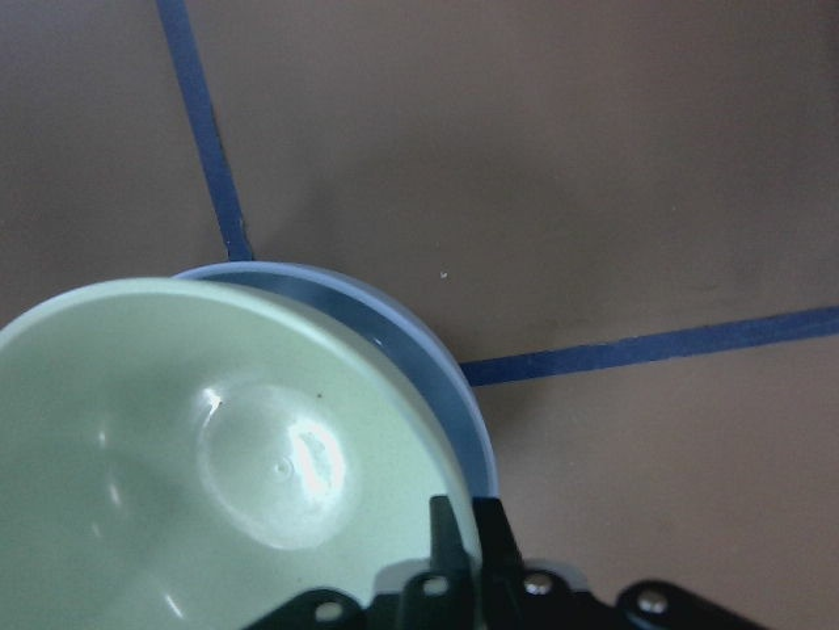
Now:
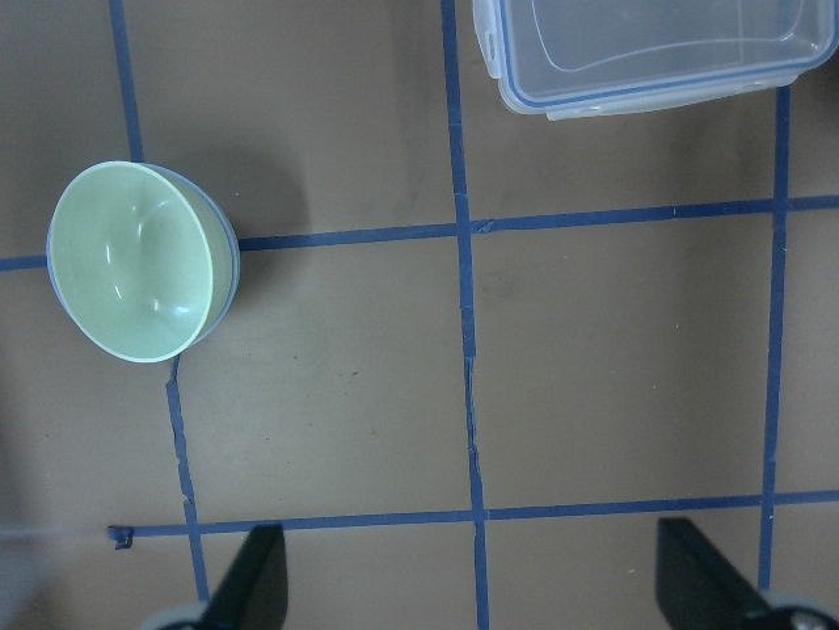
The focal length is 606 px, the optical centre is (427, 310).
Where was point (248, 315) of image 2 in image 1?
hidden
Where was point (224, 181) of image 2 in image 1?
[413, 250]
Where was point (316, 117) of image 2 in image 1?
[617, 78]
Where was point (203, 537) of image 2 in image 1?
out of view
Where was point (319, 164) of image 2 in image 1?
[626, 187]
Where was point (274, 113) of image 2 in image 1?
[515, 84]
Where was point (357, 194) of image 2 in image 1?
[721, 245]
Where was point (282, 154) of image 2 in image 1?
[538, 175]
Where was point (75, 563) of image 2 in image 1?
out of view
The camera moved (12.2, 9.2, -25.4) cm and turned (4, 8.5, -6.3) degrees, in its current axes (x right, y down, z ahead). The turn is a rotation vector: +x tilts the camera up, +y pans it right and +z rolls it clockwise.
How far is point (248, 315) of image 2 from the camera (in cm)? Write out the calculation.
Same point in image 1: hidden, so can't triangulate
Depth by eye ~ 49.0 cm
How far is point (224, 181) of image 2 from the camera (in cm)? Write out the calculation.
Same point in image 1: (413, 250)
Lens distortion: small
Corrected for the turn = (413, 250) rotated by (-4, -8.5, 6.3) degrees = (327, 286)
Shift in y = 286 - 181 = 105 px
Pixels from centre = 286 - 310 = -24 px
Depth = (focal length * move down - pixels from centre * move ahead) / shift = (606 * 9.2 - (-24) * (-25.4)) / 105 = (5575.2 - 609.6) / 105 = 4965.6 / 105 = 47.3 cm
